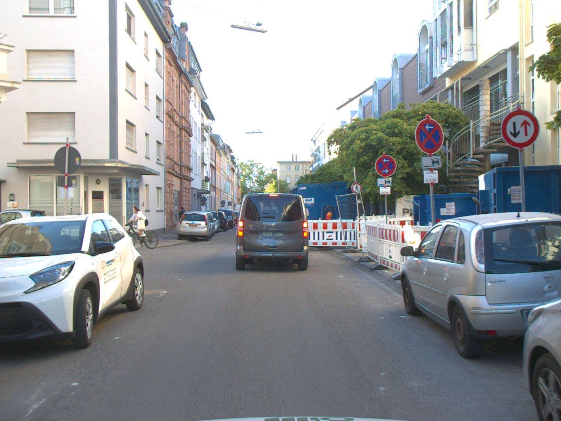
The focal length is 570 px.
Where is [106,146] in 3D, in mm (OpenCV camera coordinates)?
(-7936, -2783, 25717)

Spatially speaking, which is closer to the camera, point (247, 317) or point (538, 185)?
point (247, 317)

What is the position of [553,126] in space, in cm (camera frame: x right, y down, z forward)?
(449, -133, 934)

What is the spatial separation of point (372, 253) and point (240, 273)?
4.08 m

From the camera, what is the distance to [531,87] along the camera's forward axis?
2191 cm

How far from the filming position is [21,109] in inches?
1004

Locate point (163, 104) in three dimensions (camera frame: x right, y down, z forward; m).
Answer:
(-7.82, -6.72, 37.66)

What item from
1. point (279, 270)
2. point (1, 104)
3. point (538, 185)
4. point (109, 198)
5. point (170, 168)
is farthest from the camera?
point (170, 168)

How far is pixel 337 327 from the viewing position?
296 inches

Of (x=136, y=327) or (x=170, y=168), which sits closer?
(x=136, y=327)

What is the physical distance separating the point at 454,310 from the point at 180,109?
135ft

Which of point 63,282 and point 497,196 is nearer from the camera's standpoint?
point 63,282

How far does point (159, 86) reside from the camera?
36.4 meters

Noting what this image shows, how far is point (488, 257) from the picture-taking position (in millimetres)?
5886

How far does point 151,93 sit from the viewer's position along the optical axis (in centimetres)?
3389

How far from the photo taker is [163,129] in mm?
37800

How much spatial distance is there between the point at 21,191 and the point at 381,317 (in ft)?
71.4

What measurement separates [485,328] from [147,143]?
29.5 m

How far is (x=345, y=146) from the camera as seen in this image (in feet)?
74.3

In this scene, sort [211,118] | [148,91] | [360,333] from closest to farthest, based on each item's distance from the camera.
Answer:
1. [360,333]
2. [148,91]
3. [211,118]

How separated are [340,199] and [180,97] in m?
25.4

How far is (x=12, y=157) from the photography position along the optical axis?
83.5 ft

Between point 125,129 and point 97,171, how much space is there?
2812mm
